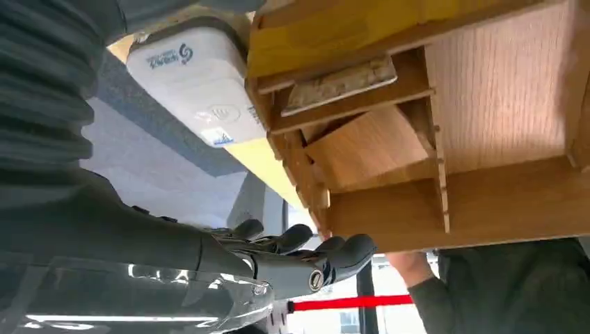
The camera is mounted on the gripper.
Input: Guess how far the point at (419,88) is from the lens.
Output: 186 millimetres
Input: How much distance separates the camera from the point at (467,179)?
Output: 290 millimetres
Input: Depth estimate for the point at (338,220), please.
Output: 315 millimetres
